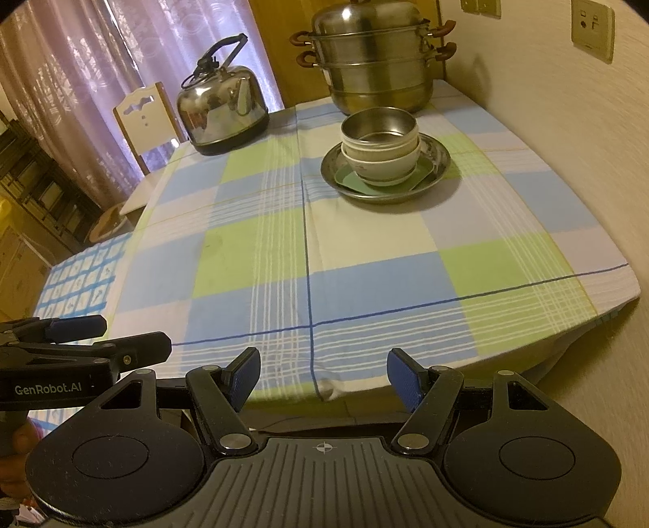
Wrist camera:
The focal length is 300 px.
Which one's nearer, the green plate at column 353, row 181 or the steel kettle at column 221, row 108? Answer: the green plate
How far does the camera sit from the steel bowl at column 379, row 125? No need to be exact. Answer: 44 cm
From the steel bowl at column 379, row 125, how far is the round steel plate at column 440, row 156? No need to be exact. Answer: 11 cm
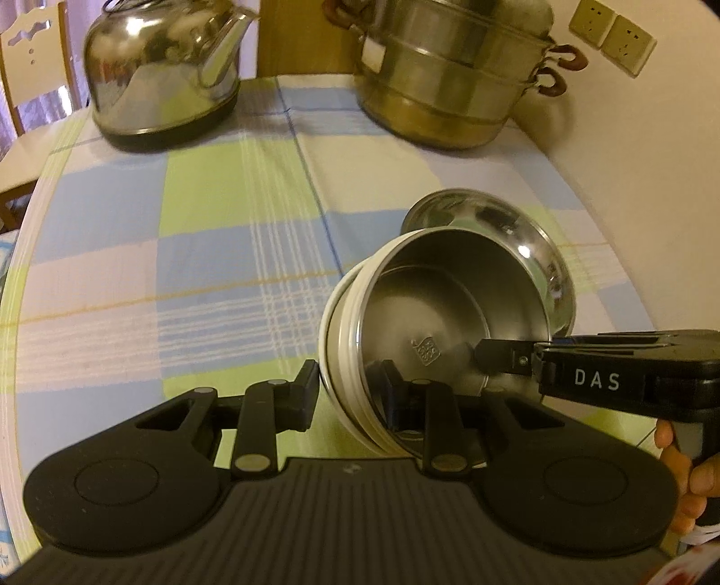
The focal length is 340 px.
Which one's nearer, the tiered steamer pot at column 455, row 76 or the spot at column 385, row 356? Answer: the spot at column 385, row 356
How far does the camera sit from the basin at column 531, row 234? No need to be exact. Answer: 36 cm
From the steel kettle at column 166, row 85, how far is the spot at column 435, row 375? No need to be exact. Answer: 40 cm
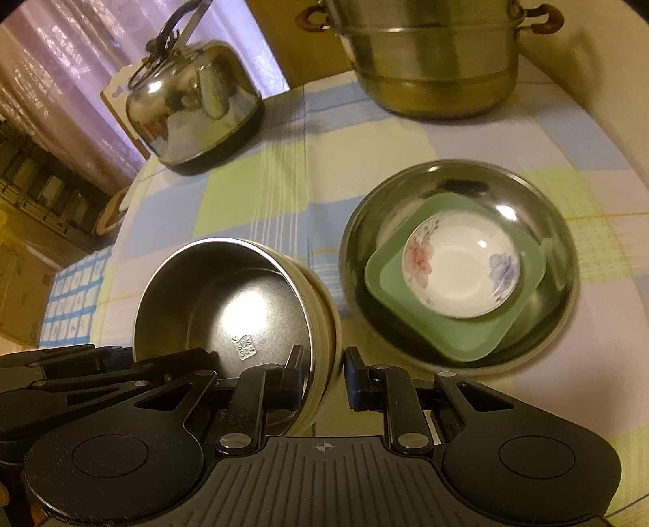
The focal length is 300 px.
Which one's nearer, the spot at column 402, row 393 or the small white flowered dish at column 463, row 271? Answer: the spot at column 402, row 393
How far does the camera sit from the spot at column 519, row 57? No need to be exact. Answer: 37 cm
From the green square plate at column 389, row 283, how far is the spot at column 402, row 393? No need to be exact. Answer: 20 cm
